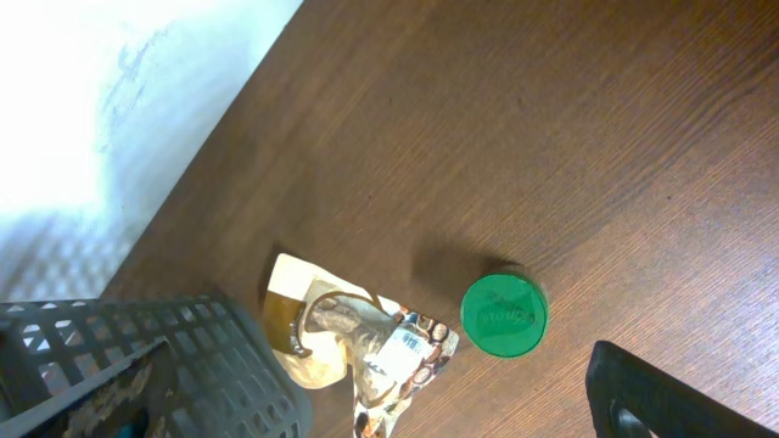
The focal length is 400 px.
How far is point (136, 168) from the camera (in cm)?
49.1
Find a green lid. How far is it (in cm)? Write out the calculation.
Position in the image: (504, 310)
Endpoints: (461, 316), (548, 316)
Span in the image = 548 - 461 = 87 px
True span: about 6.5 cm
Depth = focal length * true span / span in the image = 400 * 6.5 / 87 = 29.9 cm
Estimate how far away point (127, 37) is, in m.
0.371
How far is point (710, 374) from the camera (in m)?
0.322
